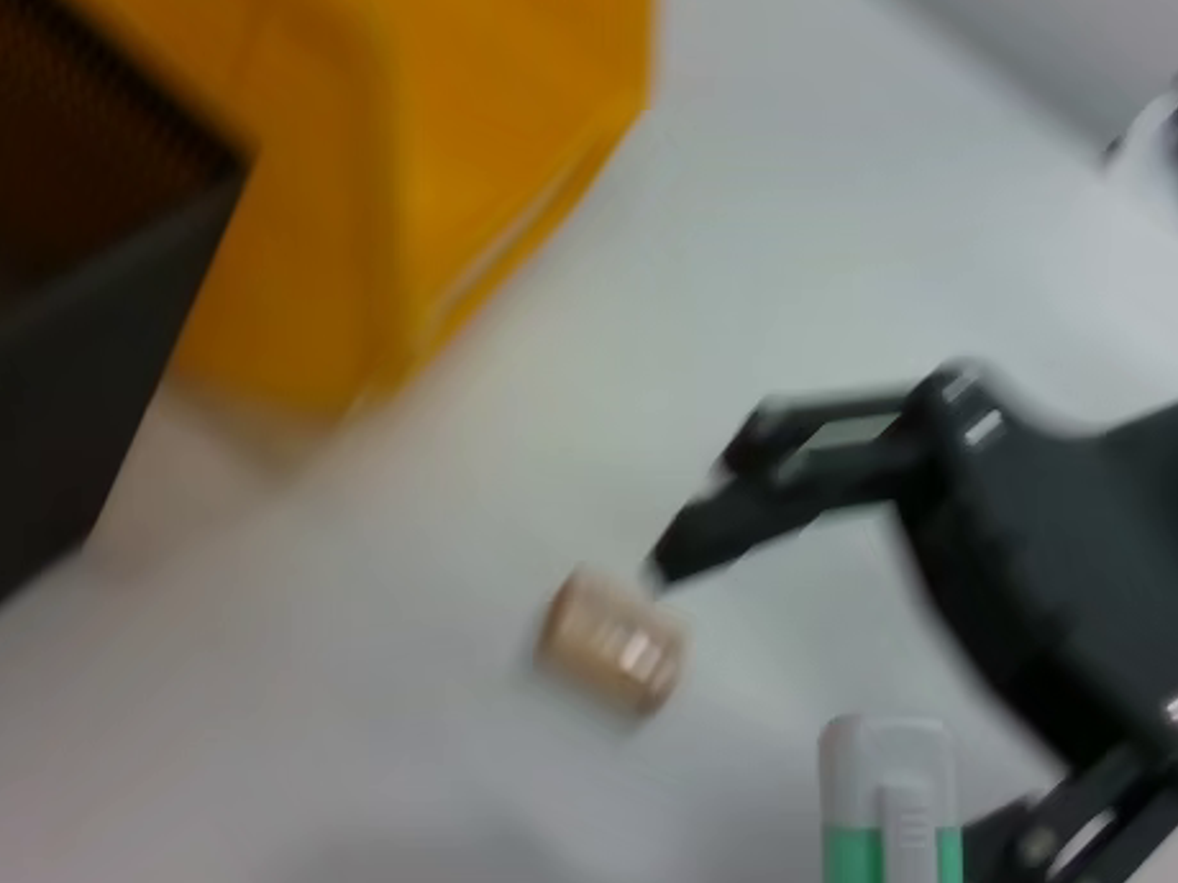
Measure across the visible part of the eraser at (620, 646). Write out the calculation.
Physical span ~ 3.6 cm
Endpoints: (545, 609), (681, 676)
Apparent span = sqrt((681 - 545)**2 + (676 - 609)**2) = 152 px
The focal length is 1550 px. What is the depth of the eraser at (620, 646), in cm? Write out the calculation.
Depth = focal length * physical span / apparent span = 1550 * 3.6 / 152 = 36.7 cm
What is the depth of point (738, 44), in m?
0.608
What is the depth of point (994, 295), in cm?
57.6
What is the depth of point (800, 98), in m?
0.604
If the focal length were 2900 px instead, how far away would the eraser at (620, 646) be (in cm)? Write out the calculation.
Depth = focal length * physical span / apparent span = 2900 * 3.6 / 152 = 68.7 cm
